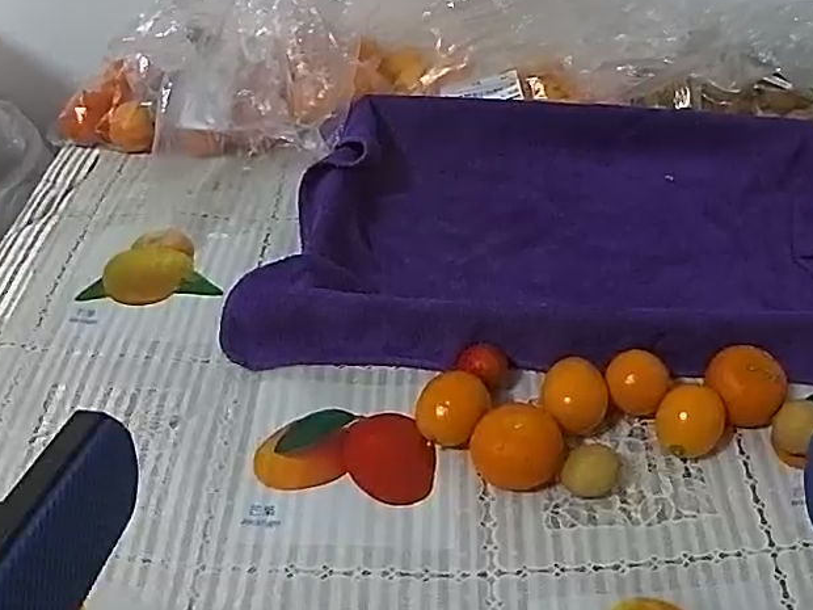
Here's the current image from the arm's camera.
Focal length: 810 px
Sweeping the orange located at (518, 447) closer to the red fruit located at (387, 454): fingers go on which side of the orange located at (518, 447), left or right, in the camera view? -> right
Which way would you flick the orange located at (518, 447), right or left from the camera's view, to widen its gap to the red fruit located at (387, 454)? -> right
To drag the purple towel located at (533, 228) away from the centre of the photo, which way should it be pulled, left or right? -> right
